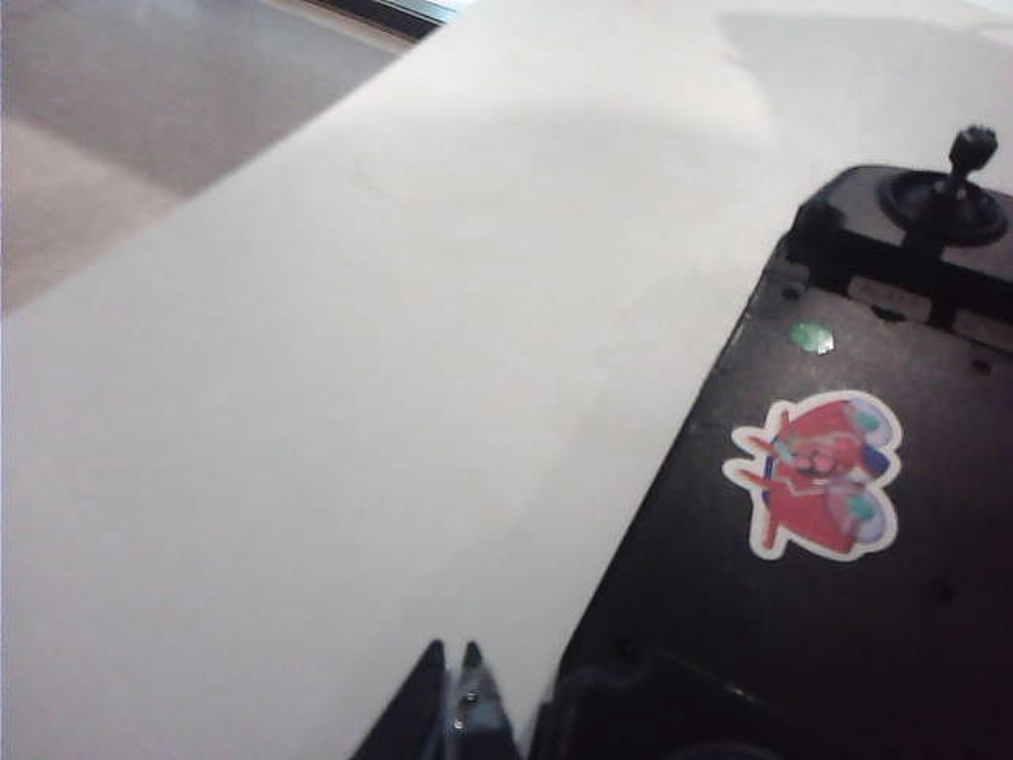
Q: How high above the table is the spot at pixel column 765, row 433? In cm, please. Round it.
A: The spot at pixel column 765, row 433 is 3 centimeters above the table.
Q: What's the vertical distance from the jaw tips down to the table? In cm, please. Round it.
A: The fingertips are 5 centimeters off the table.
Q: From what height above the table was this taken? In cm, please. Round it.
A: The camera is 15 centimeters above the table.
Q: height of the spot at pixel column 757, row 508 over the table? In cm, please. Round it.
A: The spot at pixel column 757, row 508 is 3 centimeters above the table.
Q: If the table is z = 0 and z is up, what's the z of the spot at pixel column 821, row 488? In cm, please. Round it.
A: The spot at pixel column 821, row 488 is 3 centimeters above the table.
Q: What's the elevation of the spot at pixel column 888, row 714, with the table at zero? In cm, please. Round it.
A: Relative to the table, the height of the spot at pixel column 888, row 714 is 3 centimeters.
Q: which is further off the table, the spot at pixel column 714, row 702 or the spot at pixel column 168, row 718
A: Of the spot at pixel column 714, row 702 and the spot at pixel column 168, row 718, the spot at pixel column 714, row 702 is higher.
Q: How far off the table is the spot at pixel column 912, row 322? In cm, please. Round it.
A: Relative to the table, the height of the spot at pixel column 912, row 322 is 3 centimeters.
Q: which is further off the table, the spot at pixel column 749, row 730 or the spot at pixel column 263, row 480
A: Of the spot at pixel column 749, row 730 and the spot at pixel column 263, row 480, the spot at pixel column 749, row 730 is higher.
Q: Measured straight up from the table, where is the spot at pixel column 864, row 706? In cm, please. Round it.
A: Measured up from the table, the spot at pixel column 864, row 706 is at 3 centimeters.
